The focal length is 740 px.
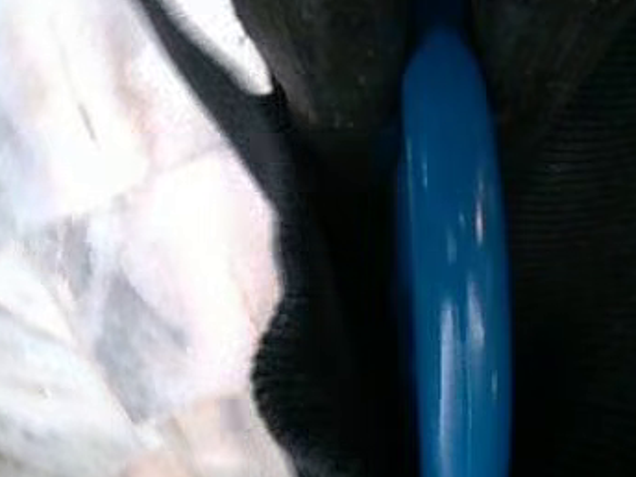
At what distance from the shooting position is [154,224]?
34.26 inches

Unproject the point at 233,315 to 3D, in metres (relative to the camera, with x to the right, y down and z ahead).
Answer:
(-0.099, 0.091, 0.889)

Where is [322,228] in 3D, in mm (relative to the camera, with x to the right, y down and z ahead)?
(1, -1, 79)

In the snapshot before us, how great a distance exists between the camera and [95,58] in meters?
0.83

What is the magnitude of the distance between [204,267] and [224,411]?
205mm

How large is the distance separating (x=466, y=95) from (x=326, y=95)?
1.3 centimetres

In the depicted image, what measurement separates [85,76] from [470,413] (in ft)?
2.74

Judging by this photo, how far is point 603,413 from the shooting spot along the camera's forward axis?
81mm

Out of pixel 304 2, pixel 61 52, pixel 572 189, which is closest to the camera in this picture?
pixel 304 2

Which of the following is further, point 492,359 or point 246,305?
point 246,305

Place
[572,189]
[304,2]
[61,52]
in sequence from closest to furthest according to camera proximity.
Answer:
[304,2], [572,189], [61,52]

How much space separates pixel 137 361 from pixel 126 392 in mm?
52

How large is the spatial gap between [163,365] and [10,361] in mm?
213

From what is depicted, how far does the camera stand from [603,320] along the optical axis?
86 millimetres

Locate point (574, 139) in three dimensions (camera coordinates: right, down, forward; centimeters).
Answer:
(3.2, -1.3, 9.0)

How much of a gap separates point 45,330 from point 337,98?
96.9 centimetres

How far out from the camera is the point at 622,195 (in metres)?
0.09

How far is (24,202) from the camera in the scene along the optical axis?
90.5 cm

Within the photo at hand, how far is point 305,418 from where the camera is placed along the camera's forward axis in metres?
0.08

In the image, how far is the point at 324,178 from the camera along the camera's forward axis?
0.251 ft

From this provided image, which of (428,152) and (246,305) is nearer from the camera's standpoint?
(428,152)

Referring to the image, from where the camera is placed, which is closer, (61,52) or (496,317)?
(496,317)

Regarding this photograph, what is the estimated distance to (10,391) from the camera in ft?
3.30
